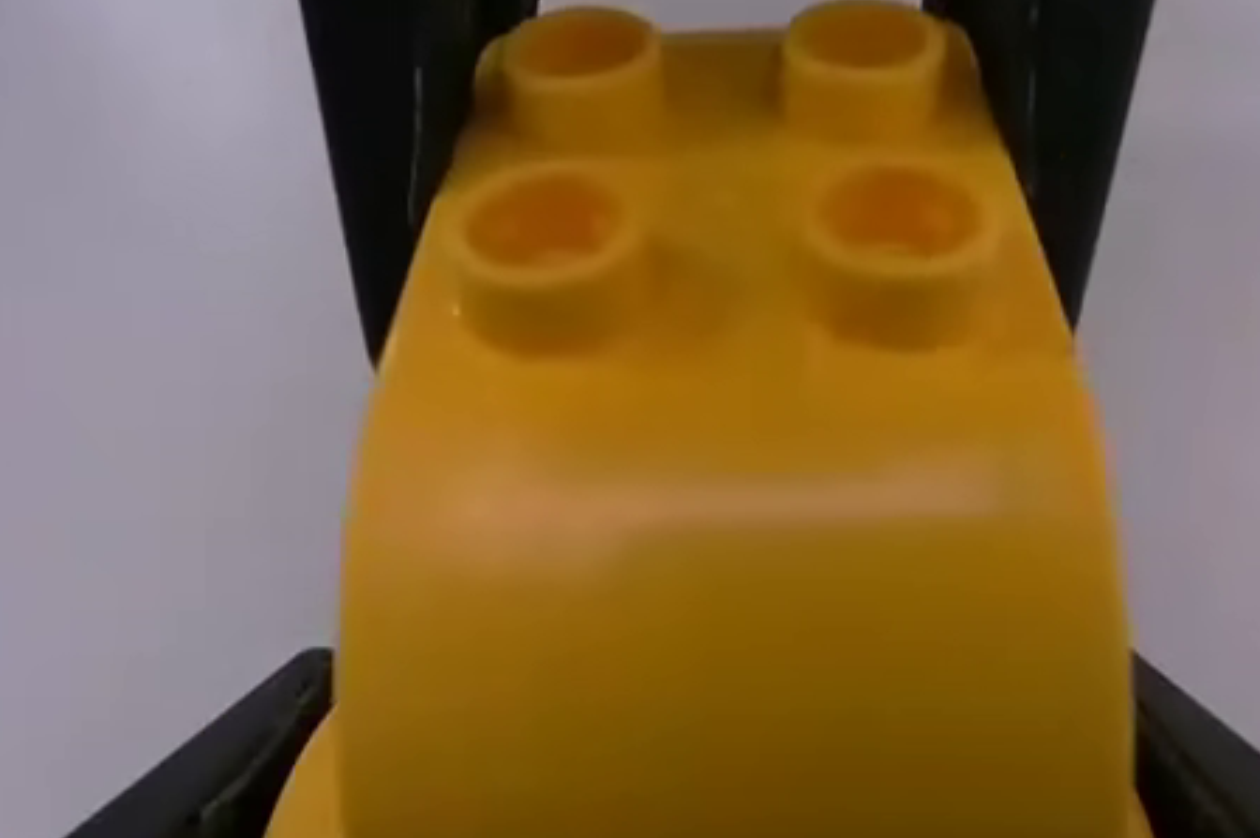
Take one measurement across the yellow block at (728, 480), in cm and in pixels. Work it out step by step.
Real size: about 3.5 cm
Edge pixels: (355, 480), (1103, 480)
Size in pixels = 1103 - 355 = 748 px
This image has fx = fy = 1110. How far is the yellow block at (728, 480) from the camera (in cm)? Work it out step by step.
Depth = focal length * real size / size in pixels = 1110 * 3.5 / 748 = 5.2 cm
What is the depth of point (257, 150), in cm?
16.0
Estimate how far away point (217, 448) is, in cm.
12.6
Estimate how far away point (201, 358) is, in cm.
13.5
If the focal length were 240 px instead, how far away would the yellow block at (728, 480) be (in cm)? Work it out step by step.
Depth = focal length * real size / size in pixels = 240 * 3.5 / 748 = 1.1 cm
